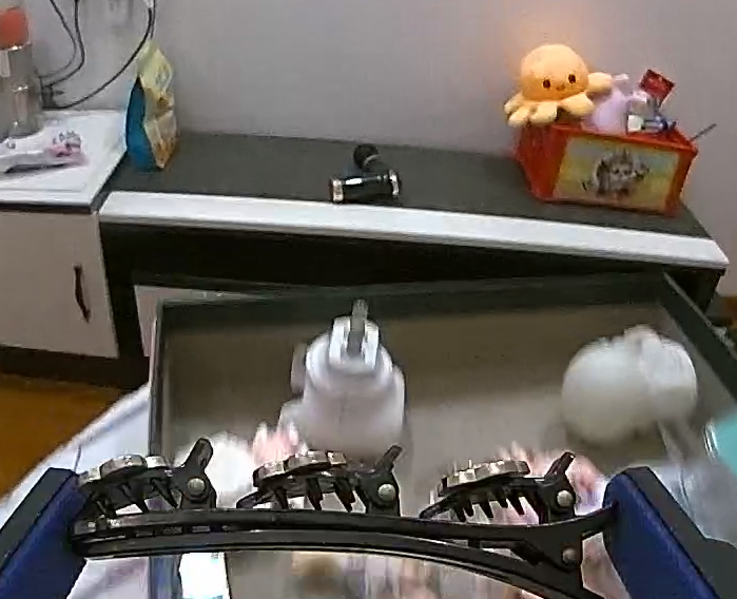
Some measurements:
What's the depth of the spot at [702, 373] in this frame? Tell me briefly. The z-distance from the camera to the spot at [702, 373] is 31.9 cm.
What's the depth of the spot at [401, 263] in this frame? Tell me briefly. The z-distance from the camera to the spot at [401, 263] is 111.0 cm.
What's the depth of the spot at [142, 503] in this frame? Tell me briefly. The z-distance from the camera to the spot at [142, 503] is 10.7 cm.
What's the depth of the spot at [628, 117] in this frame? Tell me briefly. The z-distance from the camera to the spot at [628, 117] is 124.4 cm.
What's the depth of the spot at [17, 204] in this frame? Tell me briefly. The z-distance from the camera to the spot at [17, 204] is 99.7 cm.
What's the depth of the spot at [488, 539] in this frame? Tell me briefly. The z-distance from the camera to the spot at [488, 539] is 10.2 cm.
